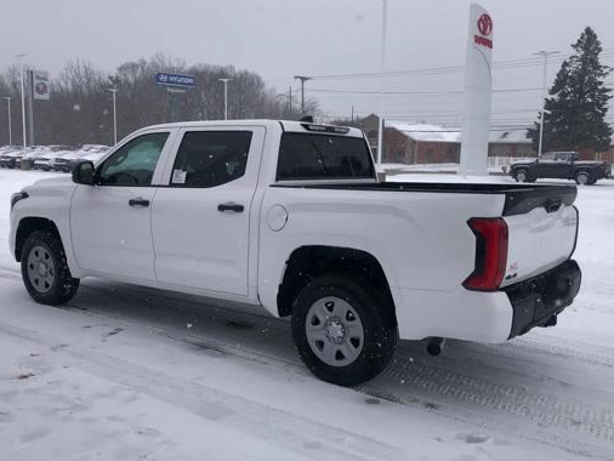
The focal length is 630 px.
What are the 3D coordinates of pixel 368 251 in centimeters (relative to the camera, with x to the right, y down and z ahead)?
(41, 14, 424)

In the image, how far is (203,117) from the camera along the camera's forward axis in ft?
258

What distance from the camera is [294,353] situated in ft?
17.3

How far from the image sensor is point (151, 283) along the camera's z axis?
5.73m

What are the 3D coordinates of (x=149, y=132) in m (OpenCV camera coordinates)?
(-1.46, -0.91, 5.90)

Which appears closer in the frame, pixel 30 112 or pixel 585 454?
pixel 585 454

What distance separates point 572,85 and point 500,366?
211 ft

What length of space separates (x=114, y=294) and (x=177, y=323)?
5.06ft

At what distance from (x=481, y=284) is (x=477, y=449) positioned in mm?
971

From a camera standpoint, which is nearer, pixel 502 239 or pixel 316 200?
pixel 502 239

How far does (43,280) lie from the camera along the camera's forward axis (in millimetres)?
6670

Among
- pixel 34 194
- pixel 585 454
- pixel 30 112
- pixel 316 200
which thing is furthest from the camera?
pixel 30 112

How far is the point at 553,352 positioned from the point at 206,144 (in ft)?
11.4

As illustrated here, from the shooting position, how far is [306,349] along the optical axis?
183 inches

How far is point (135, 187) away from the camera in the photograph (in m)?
5.77

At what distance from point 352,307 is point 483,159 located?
73.5 ft

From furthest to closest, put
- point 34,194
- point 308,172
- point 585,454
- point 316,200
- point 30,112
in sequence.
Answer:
point 30,112
point 34,194
point 308,172
point 316,200
point 585,454

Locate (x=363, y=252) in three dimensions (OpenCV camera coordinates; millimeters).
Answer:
(387, 155, 4343)

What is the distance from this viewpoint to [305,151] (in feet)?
17.8

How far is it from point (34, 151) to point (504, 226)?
52.7 metres

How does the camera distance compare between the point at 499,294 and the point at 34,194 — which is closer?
the point at 499,294

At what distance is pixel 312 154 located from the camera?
5.49 m

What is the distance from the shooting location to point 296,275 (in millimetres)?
4835
